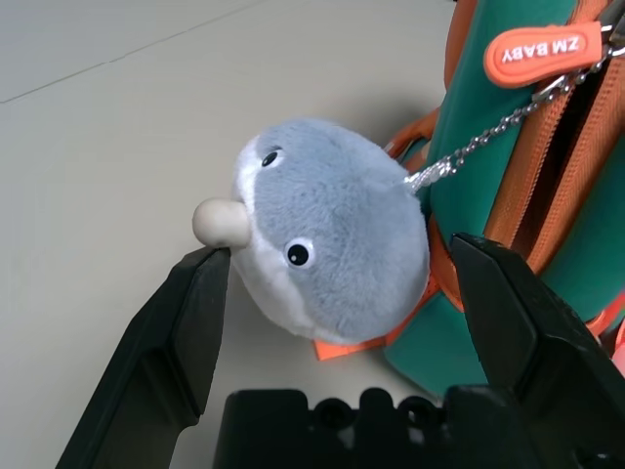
Query: Who is nearer to the camera, the spot at pixel (81, 120) or the spot at pixel (281, 330)?
Result: the spot at pixel (281, 330)
Query: Depth order question: does the spot at pixel (439, 262) come after the spot at pixel (174, 355) going away from the camera? True or false?
Result: true
Query: Which of the spot at pixel (130, 174) or the spot at pixel (475, 38) is the shorter distance from the camera?
Result: the spot at pixel (475, 38)
Query: What's the depth to the spot at pixel (479, 103)?
Result: 0.118 m
